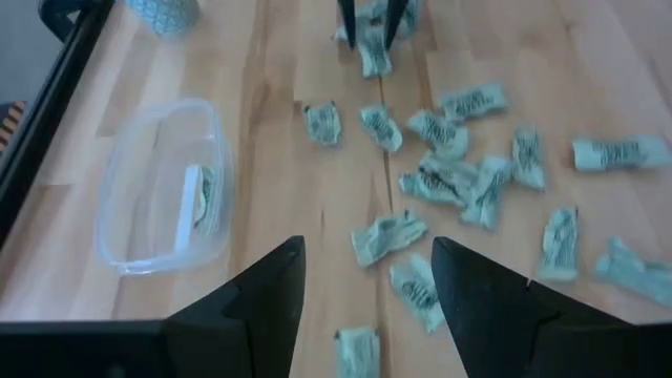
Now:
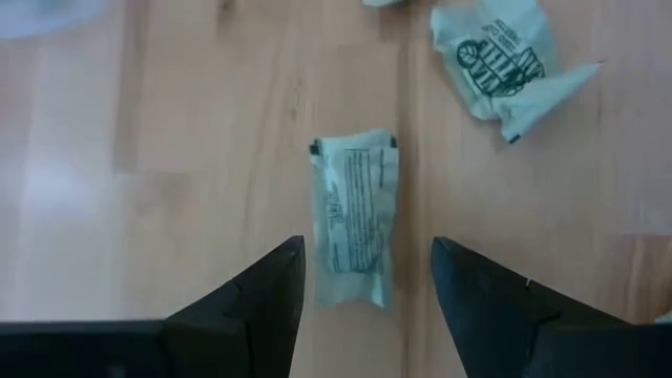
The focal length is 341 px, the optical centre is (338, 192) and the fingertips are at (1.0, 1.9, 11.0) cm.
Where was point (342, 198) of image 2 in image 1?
[353, 364]
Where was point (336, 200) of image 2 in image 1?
[349, 364]
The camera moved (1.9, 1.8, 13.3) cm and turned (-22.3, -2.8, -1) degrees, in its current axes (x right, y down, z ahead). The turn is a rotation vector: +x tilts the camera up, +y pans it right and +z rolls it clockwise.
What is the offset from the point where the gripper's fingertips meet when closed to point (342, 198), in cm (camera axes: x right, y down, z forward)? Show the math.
Same point in image 1: (353, 364)
Lens distortion: small
Without the rotation = (353, 364) rotated by (22.3, 2.8, 1) degrees = (366, 219)
Shift in x = 366 - 342 = 24 px
Pixels from centre = 366 - 338 = 28 px
Depth = (focal length * move right - pixels from centre * move ahead) / shift = (341 * 1.9 - 28 * 13.3) / 24 = (647.9 - 372.4) / 24 = 275.5 / 24 = 11.5 cm
Right of the camera = (x - centre x) * depth / focal length = (342 - 338) * 11.5 / 341 = 0.1 cm
Down from the camera = (y - centre y) * depth / focal length = (198 - 192) * 11.5 / 341 = 0.2 cm
From the fingertips = (right, down, depth) - fingertips = (0.1, 0.2, 11.5) - (1.0, 1.9, 11.0) = (-0.9, -1.7, 0.5) cm
Between the fingers? maybe
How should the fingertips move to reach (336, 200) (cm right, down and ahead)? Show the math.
Same point in image 1: (349, 364)
Lens distortion: small, but there's too little parallax to triangulate reliably
Estimated depth ~ 11.5 cm
Right of the camera = (x - centre x) * depth / focal length = (336 - 338) * 11.5 / 341 = -0.1 cm
Down from the camera = (y - centre y) * depth / focal length = (200 - 192) * 11.5 / 341 = 0.3 cm
From the fingertips = (right, down, depth) - fingertips = (-0.1, 0.3, 11.5) - (1.0, 1.9, 11.0) = (-1.1, -1.6, 0.5) cm
Between the fingers? maybe
